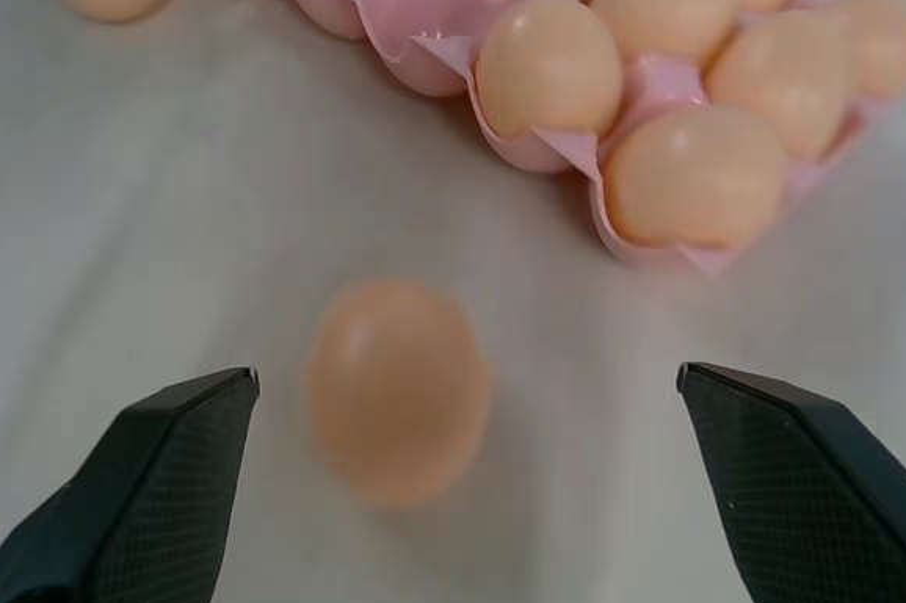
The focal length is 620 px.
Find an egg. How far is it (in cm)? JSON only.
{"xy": [549, 71], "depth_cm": 15.5}
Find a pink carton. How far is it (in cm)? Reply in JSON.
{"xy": [427, 14], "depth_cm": 18.2}
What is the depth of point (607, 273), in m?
0.182
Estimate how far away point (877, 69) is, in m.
0.189
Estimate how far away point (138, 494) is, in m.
0.063
